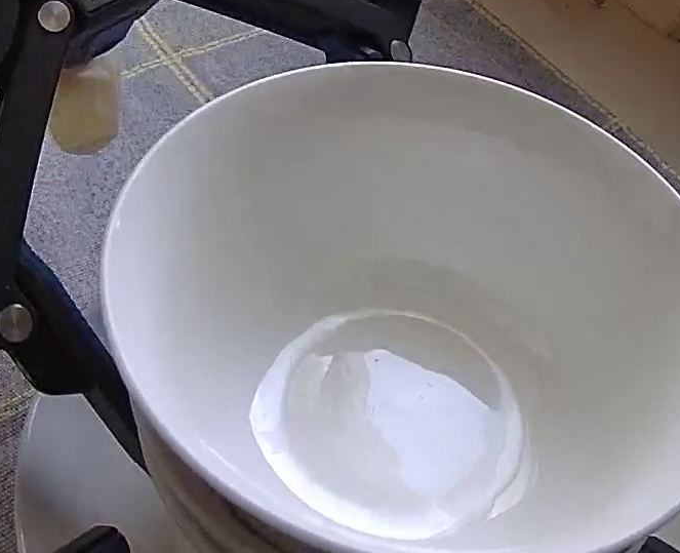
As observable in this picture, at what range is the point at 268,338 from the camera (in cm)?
14.8

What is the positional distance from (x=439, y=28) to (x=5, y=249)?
0.996 ft

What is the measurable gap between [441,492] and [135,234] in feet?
0.230

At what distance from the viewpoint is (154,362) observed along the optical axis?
0.119 m

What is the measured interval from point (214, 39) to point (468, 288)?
10.38 inches

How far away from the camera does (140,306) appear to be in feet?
0.399

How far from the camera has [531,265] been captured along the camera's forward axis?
14.8cm

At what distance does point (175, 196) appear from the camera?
0.132 metres

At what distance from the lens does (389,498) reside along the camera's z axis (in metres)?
0.131

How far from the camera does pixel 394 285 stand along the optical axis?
153mm

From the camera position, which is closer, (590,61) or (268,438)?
(268,438)

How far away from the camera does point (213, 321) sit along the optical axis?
139 mm

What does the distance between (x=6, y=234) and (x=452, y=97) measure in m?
0.090

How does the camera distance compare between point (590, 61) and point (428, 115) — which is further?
point (590, 61)

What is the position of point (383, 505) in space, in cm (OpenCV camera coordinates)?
(0.7, 4.0, 13.0)

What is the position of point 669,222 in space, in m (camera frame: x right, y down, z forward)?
(0.059, -0.011, 0.128)

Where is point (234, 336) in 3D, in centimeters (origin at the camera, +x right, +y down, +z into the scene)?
(-2.0, 1.1, 14.2)

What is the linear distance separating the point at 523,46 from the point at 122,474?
30.4 cm

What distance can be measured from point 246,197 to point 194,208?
0.012 meters

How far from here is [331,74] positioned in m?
0.142
